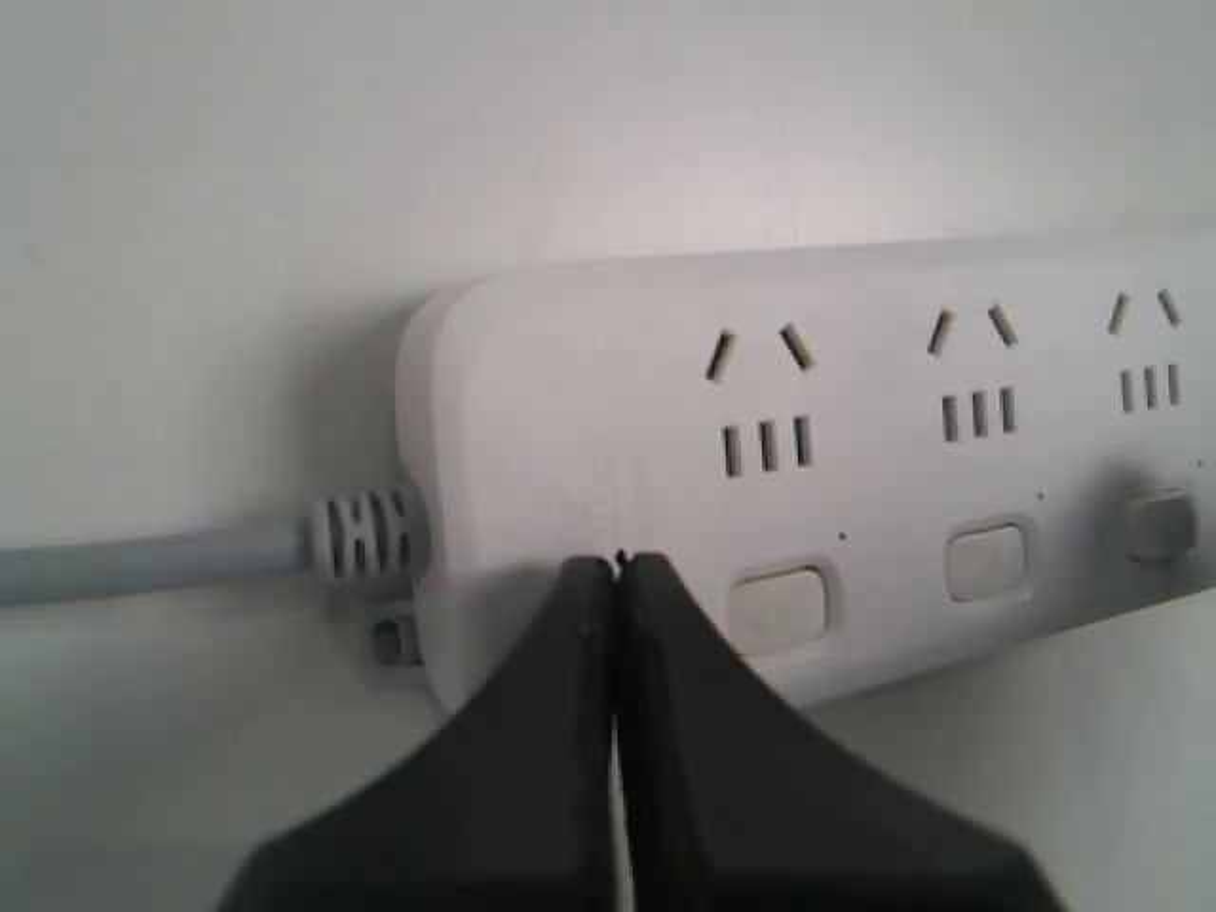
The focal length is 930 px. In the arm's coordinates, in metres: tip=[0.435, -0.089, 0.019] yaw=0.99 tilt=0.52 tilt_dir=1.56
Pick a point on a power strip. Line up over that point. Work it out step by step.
Power strip: at (909, 456)
Spot straight below the gripper: (512, 587)
Error right in the picture ≈ 0.058 m
Error up in the picture ≈ 0.021 m
Picture right, in the arm's axes = (cos(yaw), sin(yaw)) = (cos(0.99), sin(0.99)) = (0.549, 0.836)
Picture up, in the arm's axes = (-sin(yaw), cos(yaw)) = (-0.836, 0.549)
Move = error right · picture right + error up · picture up = 0.058 · (0.549, 0.836) + 0.021 · (-0.836, 0.549) = (0.014, 0.060) m
Goal = tip + move = (0.435, -0.089) + (0.014, 0.060) = (0.449, -0.029) m
Distance to move = √(0.014² + 0.060²) = 0.062 m
Lined up already (within 0.02 m)? 0.062 ≥ 0.02, so no
